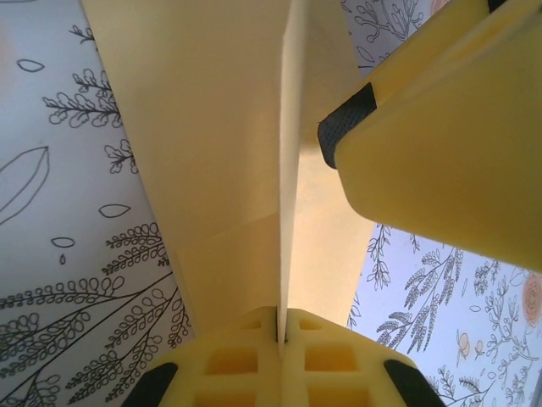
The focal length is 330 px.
> Give me the depth of point x=118, y=318. (Unit: inches)
That's 3.2 inches.
> Need depth of point x=410, y=61 from the camera. (Unit: inches)
Its depth is about 3.8 inches.
> What's the distance from my viewpoint to point x=216, y=95? (Unit: inches)
It's 3.9 inches away.
> Of the two, point x=298, y=283 and point x=107, y=207, which is closest to the camera?
The nearer one is point x=107, y=207.
> Estimate the camera's range to point x=337, y=84. (Unit: inches)
Somewhere near 5.1 inches.
> How far away does point x=283, y=38 sit from the point where this was shot? (Unit: inches)
Approximately 4.5 inches.
